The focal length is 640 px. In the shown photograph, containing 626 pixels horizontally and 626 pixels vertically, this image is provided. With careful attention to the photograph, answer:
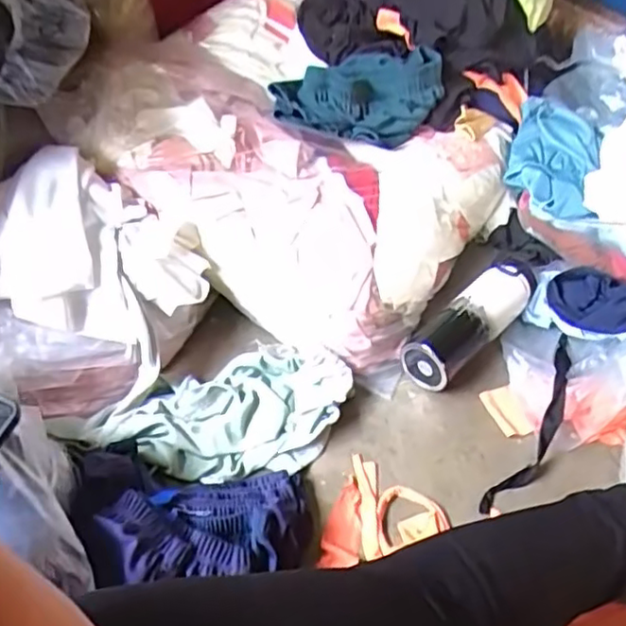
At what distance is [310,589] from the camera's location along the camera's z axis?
0.483 metres

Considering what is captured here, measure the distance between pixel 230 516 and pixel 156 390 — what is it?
0.771ft

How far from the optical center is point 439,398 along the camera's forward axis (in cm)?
88.0

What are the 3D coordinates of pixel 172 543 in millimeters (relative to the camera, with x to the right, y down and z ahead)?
(-136, 223, 622)

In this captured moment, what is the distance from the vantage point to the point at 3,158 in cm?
76.6

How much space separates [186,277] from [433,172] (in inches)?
17.00

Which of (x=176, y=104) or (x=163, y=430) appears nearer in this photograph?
(x=163, y=430)

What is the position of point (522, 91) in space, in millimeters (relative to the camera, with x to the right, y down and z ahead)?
(365, -386, 1120)

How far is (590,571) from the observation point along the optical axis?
0.589 metres

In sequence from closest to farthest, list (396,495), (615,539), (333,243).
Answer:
(615,539) → (396,495) → (333,243)

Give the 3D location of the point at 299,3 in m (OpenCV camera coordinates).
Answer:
(-0.025, -0.564, 1.171)

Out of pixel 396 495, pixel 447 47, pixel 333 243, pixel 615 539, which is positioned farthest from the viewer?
pixel 447 47

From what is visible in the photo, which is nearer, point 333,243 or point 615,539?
point 615,539

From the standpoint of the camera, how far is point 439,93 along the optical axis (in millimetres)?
1040

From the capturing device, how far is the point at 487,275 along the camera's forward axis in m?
0.958

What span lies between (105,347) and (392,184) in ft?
1.547

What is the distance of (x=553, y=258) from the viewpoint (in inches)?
41.95

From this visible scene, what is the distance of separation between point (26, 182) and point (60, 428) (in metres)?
0.306

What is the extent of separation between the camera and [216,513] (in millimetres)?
674

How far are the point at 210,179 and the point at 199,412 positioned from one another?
31.2 cm

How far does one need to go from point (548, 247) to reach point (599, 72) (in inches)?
14.31

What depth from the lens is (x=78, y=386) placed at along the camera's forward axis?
81.7cm
